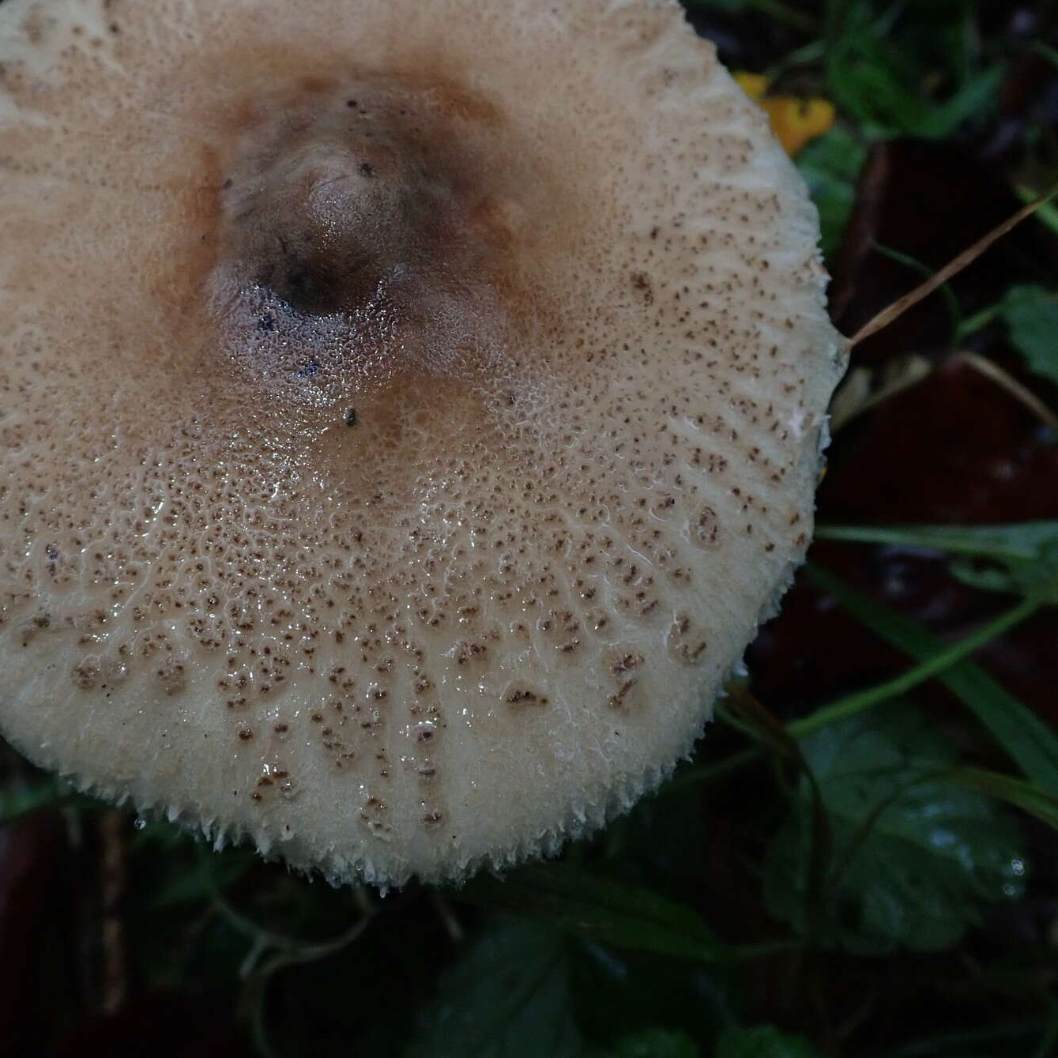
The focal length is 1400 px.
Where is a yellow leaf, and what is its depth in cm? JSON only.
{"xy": [790, 113], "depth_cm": 19.6}
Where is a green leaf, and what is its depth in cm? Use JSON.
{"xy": [889, 840], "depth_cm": 16.5}
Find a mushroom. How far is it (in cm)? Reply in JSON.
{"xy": [329, 374], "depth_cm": 13.9}
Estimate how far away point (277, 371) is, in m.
0.139
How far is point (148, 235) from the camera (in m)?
0.142
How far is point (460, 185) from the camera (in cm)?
14.6
